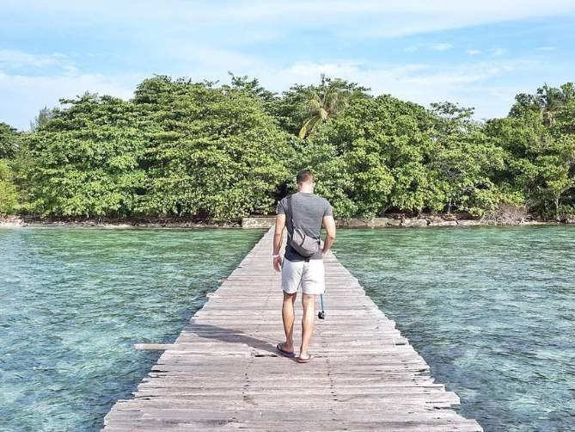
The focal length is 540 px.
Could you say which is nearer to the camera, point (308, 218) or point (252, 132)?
point (308, 218)

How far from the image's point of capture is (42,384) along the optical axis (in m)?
6.65

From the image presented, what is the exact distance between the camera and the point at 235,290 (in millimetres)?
9883

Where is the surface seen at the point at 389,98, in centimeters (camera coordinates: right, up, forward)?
(699, 802, 3655)

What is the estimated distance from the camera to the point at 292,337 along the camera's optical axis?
5.89 metres

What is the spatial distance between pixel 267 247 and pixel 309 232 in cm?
1278

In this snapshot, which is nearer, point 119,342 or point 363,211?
point 119,342

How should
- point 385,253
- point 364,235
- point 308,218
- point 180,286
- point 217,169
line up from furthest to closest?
point 217,169, point 364,235, point 385,253, point 180,286, point 308,218

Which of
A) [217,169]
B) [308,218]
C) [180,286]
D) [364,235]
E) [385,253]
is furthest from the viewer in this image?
[217,169]

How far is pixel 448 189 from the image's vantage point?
3534cm

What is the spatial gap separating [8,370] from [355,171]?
29369mm

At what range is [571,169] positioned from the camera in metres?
37.4

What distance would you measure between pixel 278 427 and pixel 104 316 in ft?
23.2

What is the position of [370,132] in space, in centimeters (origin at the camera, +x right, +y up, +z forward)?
(540, 543, 3502)

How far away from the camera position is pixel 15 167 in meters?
43.4

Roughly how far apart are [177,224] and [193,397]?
32843 mm

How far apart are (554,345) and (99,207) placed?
31.8m

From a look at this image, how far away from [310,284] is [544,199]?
119ft

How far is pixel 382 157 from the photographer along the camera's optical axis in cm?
3478

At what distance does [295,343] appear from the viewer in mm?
6191

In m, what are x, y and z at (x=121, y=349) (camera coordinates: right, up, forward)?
(-2.48, -2.00, 8.05)

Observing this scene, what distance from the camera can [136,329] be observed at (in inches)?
363

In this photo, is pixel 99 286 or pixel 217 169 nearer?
pixel 99 286
